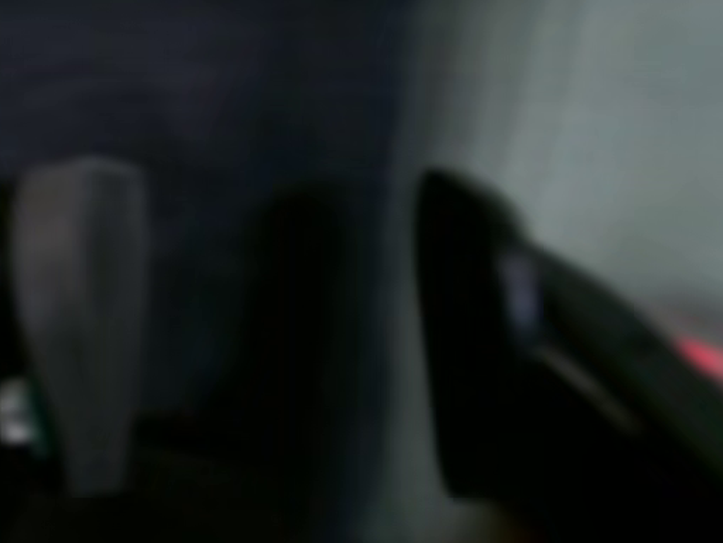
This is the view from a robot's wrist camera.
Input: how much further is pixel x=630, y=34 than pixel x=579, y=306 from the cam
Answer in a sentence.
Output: Depth-wise, pixel x=630, y=34 exceeds pixel x=579, y=306 by 2.5 inches.
